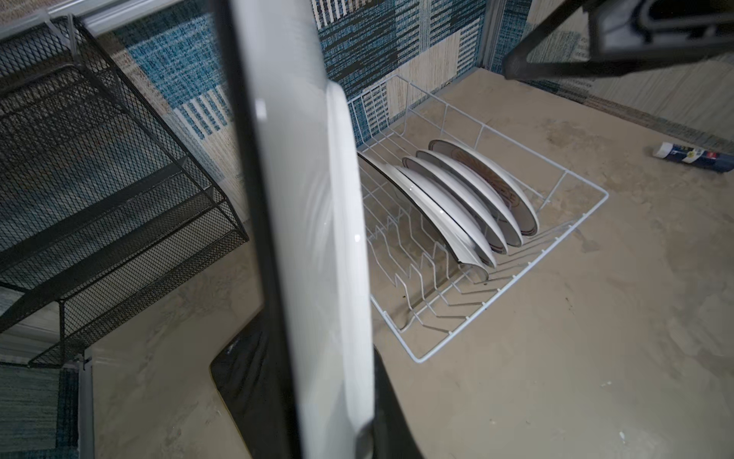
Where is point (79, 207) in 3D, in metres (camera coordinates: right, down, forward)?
(-0.434, -0.022, 0.407)

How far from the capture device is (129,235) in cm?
45.3

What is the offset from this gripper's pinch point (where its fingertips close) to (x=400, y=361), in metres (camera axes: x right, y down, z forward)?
(0.072, 0.141, 0.283)

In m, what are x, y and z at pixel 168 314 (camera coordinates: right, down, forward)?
(-0.354, 0.168, 0.494)

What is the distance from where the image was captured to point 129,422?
403 millimetres

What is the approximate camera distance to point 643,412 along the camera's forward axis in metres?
0.304

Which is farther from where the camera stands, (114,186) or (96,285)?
(96,285)

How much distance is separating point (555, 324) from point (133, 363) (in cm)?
69.2

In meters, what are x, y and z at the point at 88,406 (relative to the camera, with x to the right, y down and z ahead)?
(-0.449, 0.295, 0.437)

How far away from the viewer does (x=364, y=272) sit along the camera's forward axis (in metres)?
0.059

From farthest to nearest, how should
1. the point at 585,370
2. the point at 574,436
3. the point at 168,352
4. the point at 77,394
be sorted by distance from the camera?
1. the point at 77,394
2. the point at 168,352
3. the point at 585,370
4. the point at 574,436

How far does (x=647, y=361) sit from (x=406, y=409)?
12.32 inches

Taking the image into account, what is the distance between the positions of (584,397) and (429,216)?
31.0cm

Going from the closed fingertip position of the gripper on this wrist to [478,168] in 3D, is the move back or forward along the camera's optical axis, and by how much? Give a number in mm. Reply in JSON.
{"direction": "forward", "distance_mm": 226}

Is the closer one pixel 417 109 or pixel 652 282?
pixel 652 282

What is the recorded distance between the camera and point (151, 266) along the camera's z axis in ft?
1.644

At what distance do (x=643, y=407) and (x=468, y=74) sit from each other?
0.761m

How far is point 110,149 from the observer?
1.279ft

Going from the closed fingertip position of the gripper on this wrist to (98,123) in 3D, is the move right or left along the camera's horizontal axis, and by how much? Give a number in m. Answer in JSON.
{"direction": "left", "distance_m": 0.334}

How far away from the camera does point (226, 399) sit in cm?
38.1

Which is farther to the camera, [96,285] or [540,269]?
[96,285]

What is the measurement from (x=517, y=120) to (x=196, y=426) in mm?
829

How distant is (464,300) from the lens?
0.408 m

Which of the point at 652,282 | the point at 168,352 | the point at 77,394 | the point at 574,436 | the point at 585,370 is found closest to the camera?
the point at 574,436

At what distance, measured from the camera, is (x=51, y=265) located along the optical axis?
16.37 inches

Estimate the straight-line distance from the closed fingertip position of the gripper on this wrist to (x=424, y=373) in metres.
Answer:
0.326

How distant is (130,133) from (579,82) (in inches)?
37.08
